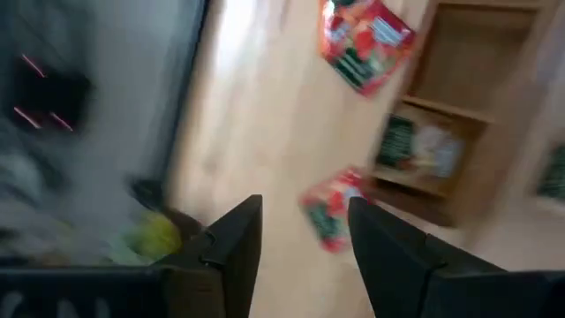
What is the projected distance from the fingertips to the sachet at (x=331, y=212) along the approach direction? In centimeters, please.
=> 17.4 centimeters forward.
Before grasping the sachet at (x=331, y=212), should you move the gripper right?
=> yes
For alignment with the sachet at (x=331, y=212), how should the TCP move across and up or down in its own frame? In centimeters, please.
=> 4.0 centimeters right; 10.0 centimeters down.
